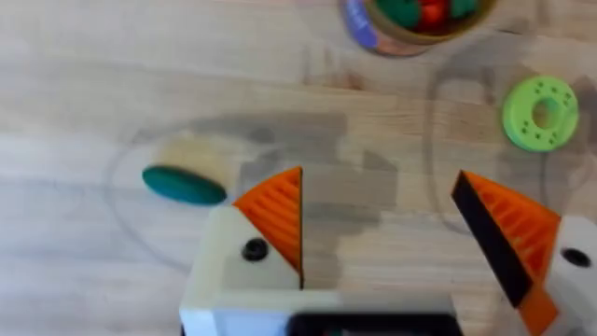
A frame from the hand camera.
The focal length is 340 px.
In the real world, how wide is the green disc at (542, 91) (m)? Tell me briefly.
Around 0.089 m, I'd say.
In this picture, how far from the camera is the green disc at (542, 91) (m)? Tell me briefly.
0.403 m.
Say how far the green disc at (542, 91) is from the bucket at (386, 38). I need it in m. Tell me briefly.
They're about 0.217 m apart.
